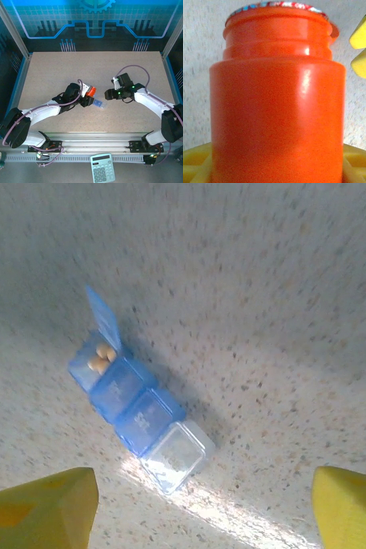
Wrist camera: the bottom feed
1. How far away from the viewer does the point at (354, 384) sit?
166 mm
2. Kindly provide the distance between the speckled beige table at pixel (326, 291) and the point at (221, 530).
159 mm
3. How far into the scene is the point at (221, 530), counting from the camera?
196 mm
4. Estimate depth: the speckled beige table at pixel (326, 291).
174 mm
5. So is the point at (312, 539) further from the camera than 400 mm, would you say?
no
